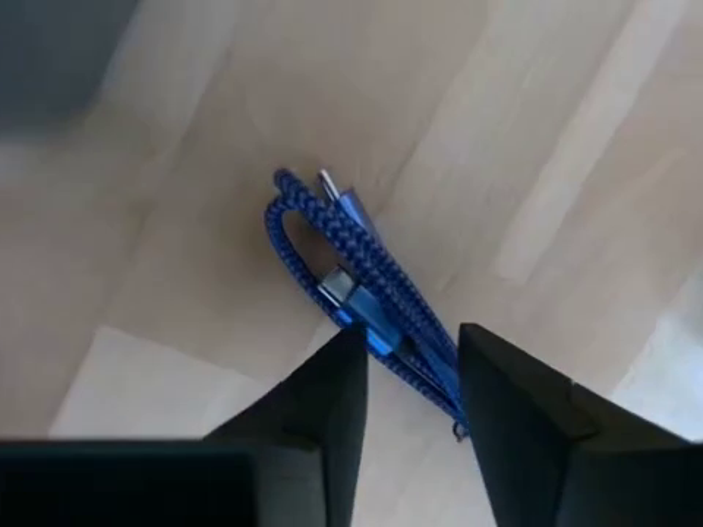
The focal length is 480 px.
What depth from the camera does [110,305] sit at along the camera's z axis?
0.11 m

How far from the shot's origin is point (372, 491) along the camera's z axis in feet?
0.46

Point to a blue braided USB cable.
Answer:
(344,278)

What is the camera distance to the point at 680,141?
0.416 feet

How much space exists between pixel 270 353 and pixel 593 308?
9.3cm

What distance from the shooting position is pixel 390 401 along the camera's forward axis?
0.434 feet

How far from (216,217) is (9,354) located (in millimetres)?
57

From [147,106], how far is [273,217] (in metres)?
0.04

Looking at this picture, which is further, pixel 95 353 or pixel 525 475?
pixel 95 353

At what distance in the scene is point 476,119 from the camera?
116 mm

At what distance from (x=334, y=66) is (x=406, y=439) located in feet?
0.33

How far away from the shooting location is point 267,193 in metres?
0.11

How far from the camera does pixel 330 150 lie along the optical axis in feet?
0.37

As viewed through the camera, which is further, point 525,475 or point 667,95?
point 667,95

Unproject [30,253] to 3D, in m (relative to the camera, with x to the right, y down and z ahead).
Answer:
(-0.071, -0.002, 0.108)

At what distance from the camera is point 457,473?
0.466 feet

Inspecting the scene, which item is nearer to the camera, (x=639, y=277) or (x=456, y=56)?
(x=456, y=56)

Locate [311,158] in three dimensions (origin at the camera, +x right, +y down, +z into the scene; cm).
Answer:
(-0.9, -2.5, 11.3)
